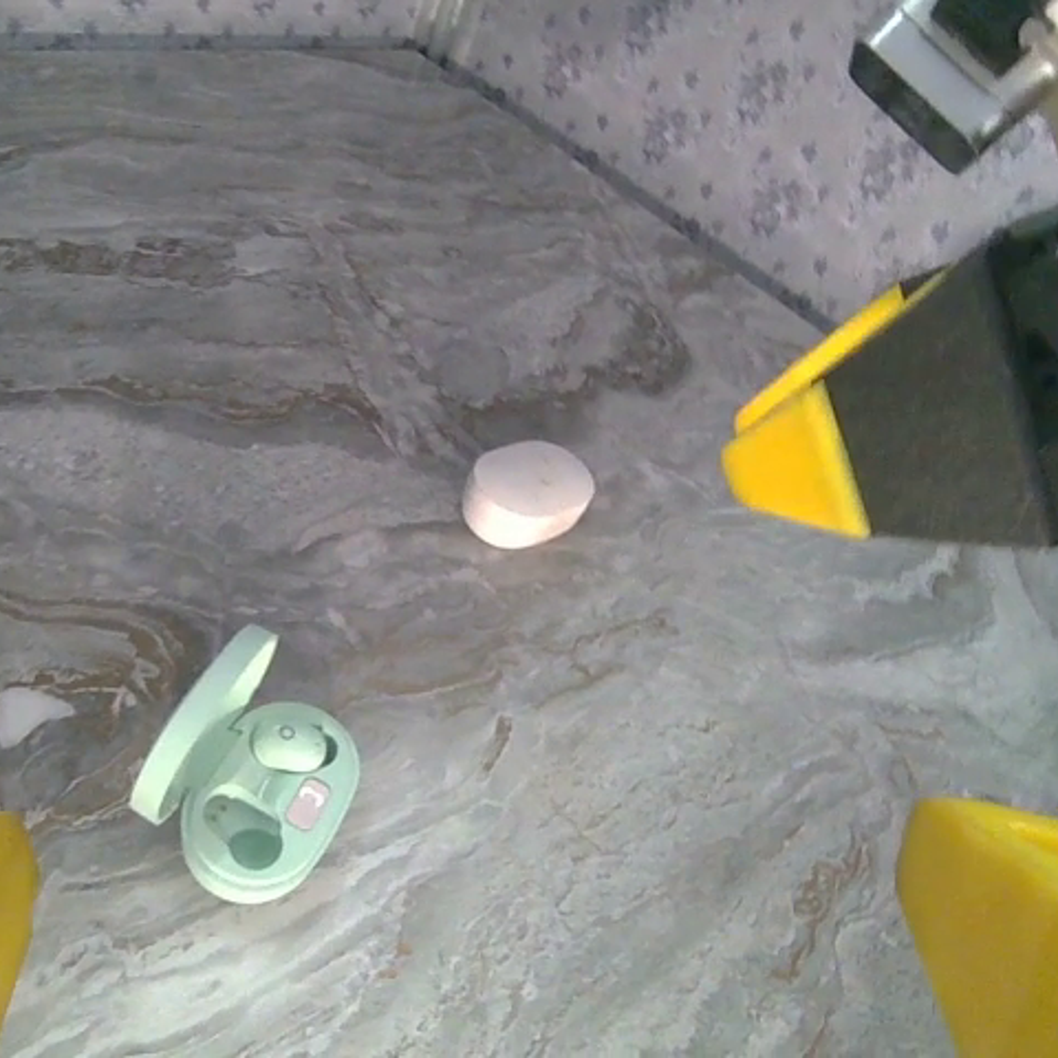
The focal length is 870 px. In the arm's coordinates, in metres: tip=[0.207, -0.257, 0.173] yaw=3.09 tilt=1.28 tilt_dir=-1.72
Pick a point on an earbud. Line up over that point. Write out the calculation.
Earbud: at (285, 748)
Going straight down, the gripper lands: below the image
Error right in the image ~ -0.008 m
Error up in the image ~ 0.093 m
Image right, in the arm's axes = (cos(yaw), sin(yaw)) = (cos(3.09), sin(3.09)) = (-0.999, 0.052)
Image up, in the arm's axes = (-sin(yaw), cos(yaw)) = (-0.052, -0.999)
Move = error right * image right + error up * image up = -0.008 * (-0.999, 0.052) + 0.093 * (-0.052, -0.999) = (0.003, -0.093) m
Goal = tip + move = (0.207, -0.257) + (0.003, -0.093) = (0.210, -0.350) m
Length of the move = sqrt(0.003**2 + (-0.093)**2) = 0.093 m
Lined up to begin with (within 0.02 m)? 0.093 >= 0.02, so no
